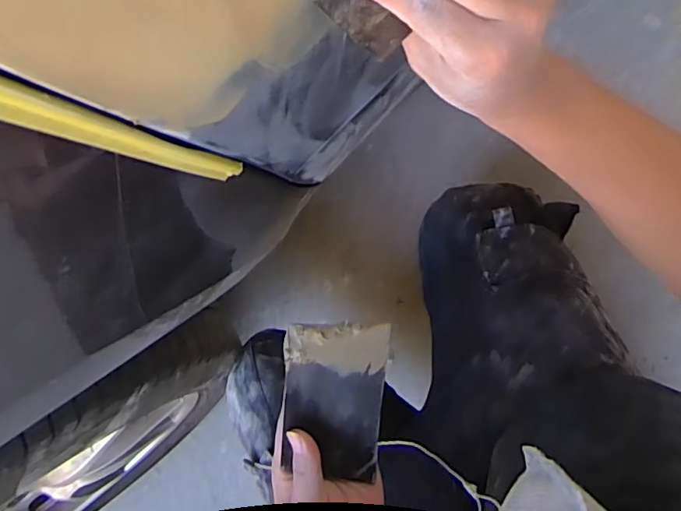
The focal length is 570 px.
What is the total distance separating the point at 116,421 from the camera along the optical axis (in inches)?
21.31

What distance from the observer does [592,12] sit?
870 mm

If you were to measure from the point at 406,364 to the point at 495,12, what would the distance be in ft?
2.39

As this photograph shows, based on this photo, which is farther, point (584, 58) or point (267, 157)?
point (584, 58)

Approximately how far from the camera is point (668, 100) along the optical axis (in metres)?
0.86

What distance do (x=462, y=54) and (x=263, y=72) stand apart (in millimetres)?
109

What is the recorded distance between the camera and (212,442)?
3.343 feet

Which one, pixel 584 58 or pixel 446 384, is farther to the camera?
pixel 584 58

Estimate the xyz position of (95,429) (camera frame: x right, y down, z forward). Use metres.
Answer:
(-0.225, 0.160, 0.519)

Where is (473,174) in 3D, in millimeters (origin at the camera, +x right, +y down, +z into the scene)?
(218, -134, 932)

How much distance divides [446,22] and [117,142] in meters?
0.17

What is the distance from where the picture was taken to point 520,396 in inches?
23.76

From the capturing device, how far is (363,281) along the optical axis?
0.97 meters

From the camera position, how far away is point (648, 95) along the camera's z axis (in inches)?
34.19

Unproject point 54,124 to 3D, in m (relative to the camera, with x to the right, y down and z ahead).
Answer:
(-0.113, -0.052, 0.223)

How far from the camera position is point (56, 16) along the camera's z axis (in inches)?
7.42

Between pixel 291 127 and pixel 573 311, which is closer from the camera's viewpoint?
pixel 291 127

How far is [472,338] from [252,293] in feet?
1.55

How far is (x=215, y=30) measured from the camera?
25.7 centimetres

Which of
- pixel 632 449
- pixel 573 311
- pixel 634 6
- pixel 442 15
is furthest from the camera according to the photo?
pixel 634 6

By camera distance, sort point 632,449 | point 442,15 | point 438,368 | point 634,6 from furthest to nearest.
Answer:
point 634,6
point 438,368
point 632,449
point 442,15

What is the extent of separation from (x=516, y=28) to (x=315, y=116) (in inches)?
6.66

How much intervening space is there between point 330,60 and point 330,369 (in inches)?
8.33
